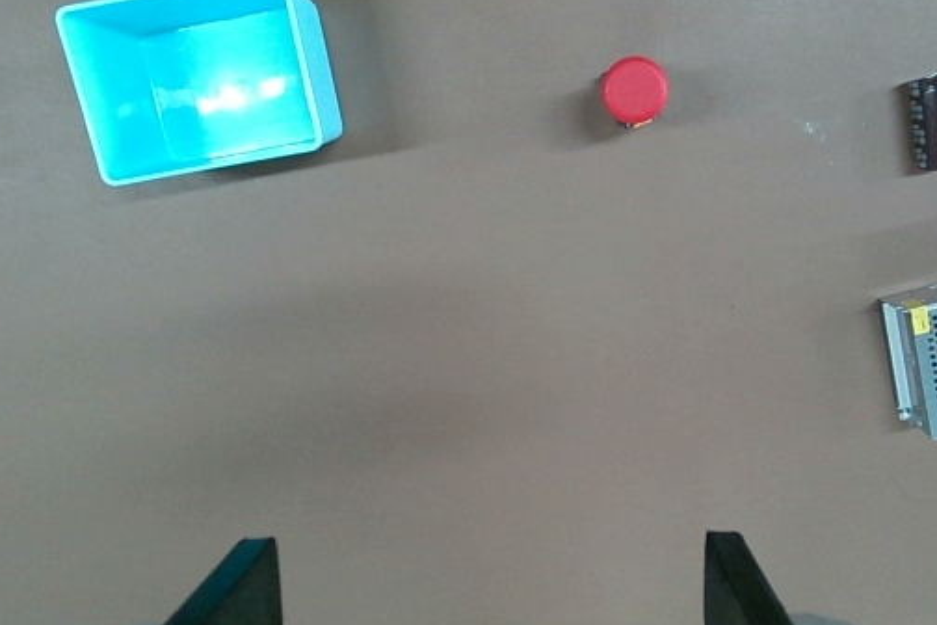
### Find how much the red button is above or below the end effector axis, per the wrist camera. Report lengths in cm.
Approximately 15.6 centimeters up.

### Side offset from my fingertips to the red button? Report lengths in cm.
Maybe 6.6 centimeters right.

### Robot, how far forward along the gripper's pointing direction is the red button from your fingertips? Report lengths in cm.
That'd be 27.3 centimeters.

